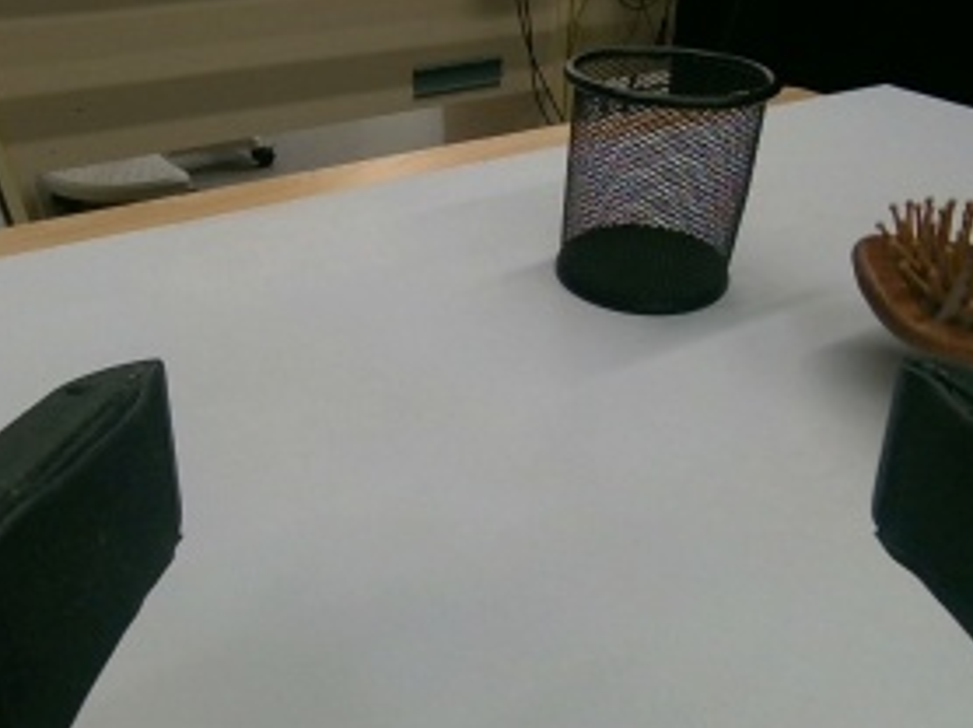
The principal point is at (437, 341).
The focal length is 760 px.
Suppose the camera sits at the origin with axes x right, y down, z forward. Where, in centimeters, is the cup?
(8.8, -9.1, 28.8)
